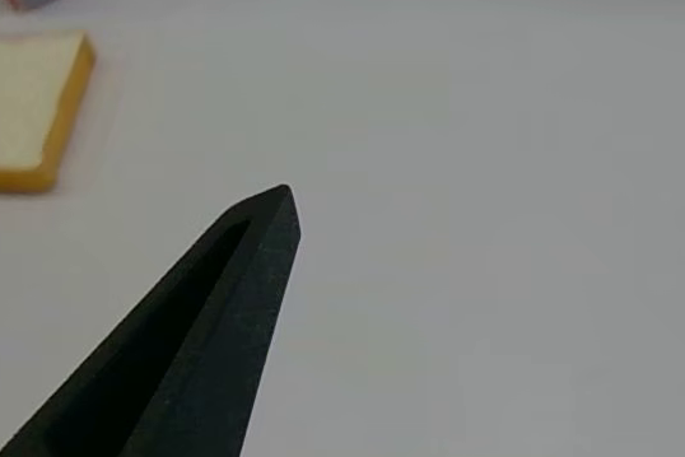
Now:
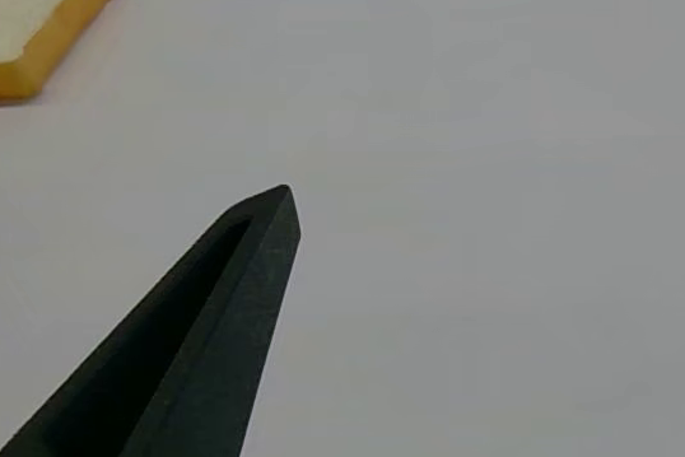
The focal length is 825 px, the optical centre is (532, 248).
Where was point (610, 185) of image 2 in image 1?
[513, 320]
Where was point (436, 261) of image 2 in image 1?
[389, 388]
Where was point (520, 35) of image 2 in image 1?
[452, 143]
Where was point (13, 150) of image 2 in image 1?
[47, 252]
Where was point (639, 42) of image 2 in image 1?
[546, 160]
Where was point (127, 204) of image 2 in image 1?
hidden
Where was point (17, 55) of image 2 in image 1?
[38, 160]
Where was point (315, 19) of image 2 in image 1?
[280, 107]
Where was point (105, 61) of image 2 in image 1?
[103, 146]
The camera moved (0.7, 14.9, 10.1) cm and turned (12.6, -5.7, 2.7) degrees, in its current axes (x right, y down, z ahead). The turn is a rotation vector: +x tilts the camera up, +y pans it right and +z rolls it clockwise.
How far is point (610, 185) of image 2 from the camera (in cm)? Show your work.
In image 1: (513, 320)
Lens distortion: small
Without the rotation = (513, 320) rotated by (-12.6, 5.7, -2.7) degrees = (605, 509)
Parallax in y = 509 - 185 = 324 px
Pixels from centre = 509 - 248 = 261 px
Depth = (focal length · move down - pixels from centre · move ahead) / parallax = (825 · 14.9 - 261 · 10.1) / 324 = (12292.5 - 2636.1) / 324 = 9656.4 / 324 = 29.8 cm
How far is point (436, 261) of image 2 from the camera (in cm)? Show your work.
In image 1: (389, 388)
Lens distortion: small
Without the rotation = (389, 388) rotated by (-12.6, 5.7, -2.7) degrees = (478, 587)
Parallax in y = 587 - 261 = 326 px
Pixels from centre = 587 - 248 = 339 px
Depth = (focal length · move down - pixels from centre · move ahead) / parallax = (825 · 14.9 - 339 · 10.1) / 326 = (12292.5 - 3423.9) / 326 = 8868.6 / 326 = 27.2 cm
